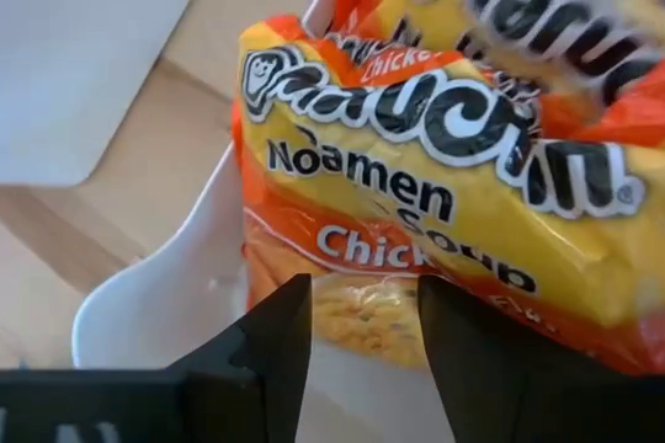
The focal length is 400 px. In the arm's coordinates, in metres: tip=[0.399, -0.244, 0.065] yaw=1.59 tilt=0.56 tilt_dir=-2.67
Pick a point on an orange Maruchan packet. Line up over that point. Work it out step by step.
Orange Maruchan packet: at (425, 234)
Where the gripper would land: (367, 291)
Error right in the image ≈ 0.016 m
Error up in the image ≈ 0.013 m
Image right, in the arm's axes = (cos(yaw), sin(yaw)) = (cos(1.59), sin(1.59)) = (-0.019, 1.000)
Image up, in the arm's axes = (-sin(yaw), cos(yaw)) = (-1.000, -0.019)
Move = error right * image right + error up * image up = 0.016 * (-0.019, 1.000) + 0.013 * (-1.000, -0.019) = (-0.013, 0.016) m
New position = tip + move = (0.399, -0.244) + (-0.013, 0.016) = (0.386, -0.228) m
Distance to move = sqrt((-0.013)^2 + 0.016^2) = 0.021 m
Lined up before the move (within 0.02 m)? 0.021 >= 0.02, so no
